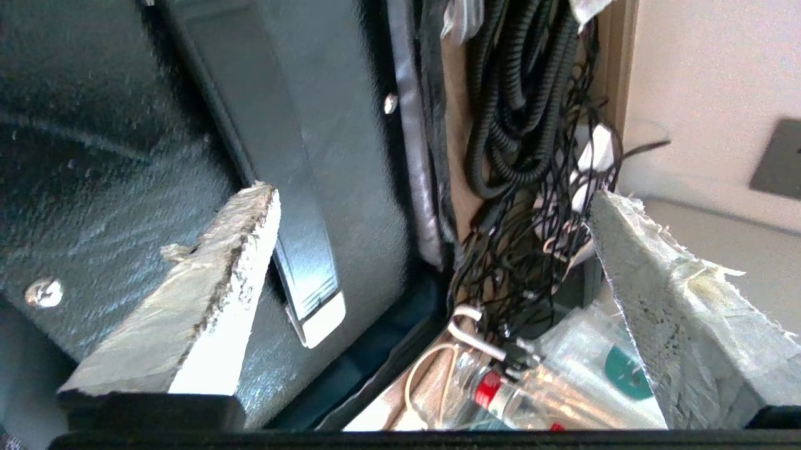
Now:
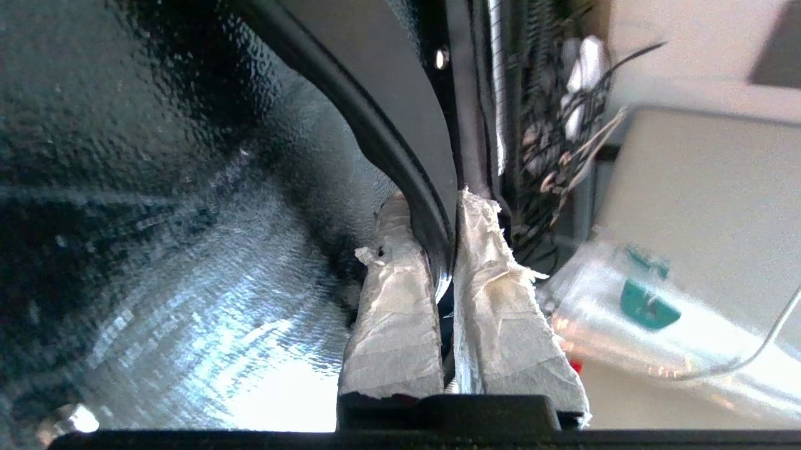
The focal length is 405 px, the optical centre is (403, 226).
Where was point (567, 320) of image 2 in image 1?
[551, 375]
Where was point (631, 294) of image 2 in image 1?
[616, 360]
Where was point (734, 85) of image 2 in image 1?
[734, 188]
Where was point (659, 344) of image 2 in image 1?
[641, 414]
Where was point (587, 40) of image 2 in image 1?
[599, 126]
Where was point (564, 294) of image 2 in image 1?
[550, 350]
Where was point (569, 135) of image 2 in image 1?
[575, 207]
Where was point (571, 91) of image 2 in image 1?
[580, 168]
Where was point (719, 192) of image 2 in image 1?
hidden
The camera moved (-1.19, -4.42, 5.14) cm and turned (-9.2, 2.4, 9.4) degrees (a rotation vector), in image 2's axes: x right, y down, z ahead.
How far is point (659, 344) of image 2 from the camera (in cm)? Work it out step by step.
Match in image 1: (641, 414)
Lens distortion: small
With the camera's turn undone = (641, 414) rotated by (9.2, -2.4, -9.4) degrees = (628, 301)
Shift in y = 301 − 344 = -43 px
Pixels from centre = 301 − 226 = 75 px
Depth = (focal length × move down − pixels from centre × move ahead) ÷ shift = (405 × (-4.42) − 75 × 5.14) ÷ (-43) = (-1790.1 − 385.5) ÷ (-43) = -2175.6 ÷ (-43) = 50.6 cm
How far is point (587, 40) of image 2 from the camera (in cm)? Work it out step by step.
Match in image 1: (599, 126)
Lens distortion: small
With the camera's turn undone = (599, 126) rotated by (9.2, -2.4, -9.4) degrees = (565, 25)
Shift in x = 565 − 587 = -22 px
Pixels from centre = 565 − 403 = 162 px
Depth = (focal length × move right − pixels from centre × move ahead) ÷ shift = (405 × (-1.19) − 162 × 5.14) ÷ (-22) = (-481.95 − 832.68) ÷ (-22) = -1314.63 ÷ (-22) = 59.8 cm
